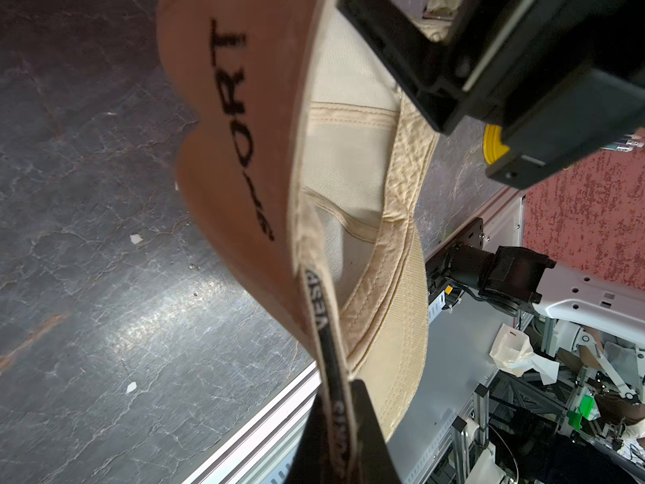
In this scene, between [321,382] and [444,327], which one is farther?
[444,327]

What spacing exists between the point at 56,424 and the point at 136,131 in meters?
0.21

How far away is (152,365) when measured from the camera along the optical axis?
23.8 cm

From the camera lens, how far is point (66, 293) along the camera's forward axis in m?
0.20

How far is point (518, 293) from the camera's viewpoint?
0.35m

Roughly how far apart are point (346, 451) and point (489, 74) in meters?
0.10

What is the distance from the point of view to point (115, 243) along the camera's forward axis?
0.20 metres

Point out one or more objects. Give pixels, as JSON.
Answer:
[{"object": "cap", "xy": [347, 168]}]

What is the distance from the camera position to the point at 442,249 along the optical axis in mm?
455

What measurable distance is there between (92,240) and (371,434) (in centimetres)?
21.7

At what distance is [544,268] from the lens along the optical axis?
0.35m

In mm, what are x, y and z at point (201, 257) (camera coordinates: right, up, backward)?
(-102, -12, -240)

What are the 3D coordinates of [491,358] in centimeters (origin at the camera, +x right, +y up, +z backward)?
(48.5, -31.3, -74.7)

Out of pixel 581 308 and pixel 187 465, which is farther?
pixel 581 308

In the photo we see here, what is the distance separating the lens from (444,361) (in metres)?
0.57

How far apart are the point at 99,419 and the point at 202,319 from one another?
0.318 ft

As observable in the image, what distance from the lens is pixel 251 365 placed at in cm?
29.4

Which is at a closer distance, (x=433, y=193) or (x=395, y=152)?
(x=395, y=152)
